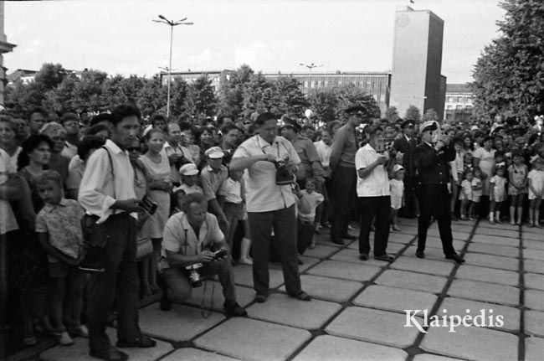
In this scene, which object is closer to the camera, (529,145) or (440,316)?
(440,316)

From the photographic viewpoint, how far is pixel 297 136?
7.43m

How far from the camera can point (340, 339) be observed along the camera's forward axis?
3.91m

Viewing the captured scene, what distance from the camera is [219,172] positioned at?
5613 millimetres

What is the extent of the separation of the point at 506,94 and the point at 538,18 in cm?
289

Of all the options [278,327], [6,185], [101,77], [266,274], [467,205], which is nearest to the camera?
[6,185]

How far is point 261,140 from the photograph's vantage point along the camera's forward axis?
16.2 feet

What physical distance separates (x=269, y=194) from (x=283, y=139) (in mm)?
615

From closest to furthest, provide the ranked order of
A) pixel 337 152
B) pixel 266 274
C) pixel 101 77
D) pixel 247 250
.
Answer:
1. pixel 266 274
2. pixel 247 250
3. pixel 337 152
4. pixel 101 77

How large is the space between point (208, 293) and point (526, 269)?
4002mm

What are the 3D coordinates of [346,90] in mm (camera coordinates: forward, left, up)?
(65938, -9440, 11520)

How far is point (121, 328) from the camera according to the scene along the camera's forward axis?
360 centimetres

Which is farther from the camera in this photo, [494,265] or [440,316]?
[494,265]

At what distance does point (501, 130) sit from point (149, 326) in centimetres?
1217

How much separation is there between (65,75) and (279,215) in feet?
189

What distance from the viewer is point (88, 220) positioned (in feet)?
10.9

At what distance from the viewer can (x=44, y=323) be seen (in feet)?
12.3

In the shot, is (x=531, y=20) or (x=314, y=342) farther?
(x=531, y=20)

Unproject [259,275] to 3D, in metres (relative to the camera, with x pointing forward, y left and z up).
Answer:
(4.83, 0.11, -0.89)

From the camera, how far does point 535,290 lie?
5477mm

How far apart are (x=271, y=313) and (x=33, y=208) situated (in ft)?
6.86

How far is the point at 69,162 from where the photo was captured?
179 inches

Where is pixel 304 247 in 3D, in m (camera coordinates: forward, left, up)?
(6.62, -0.41, -0.86)
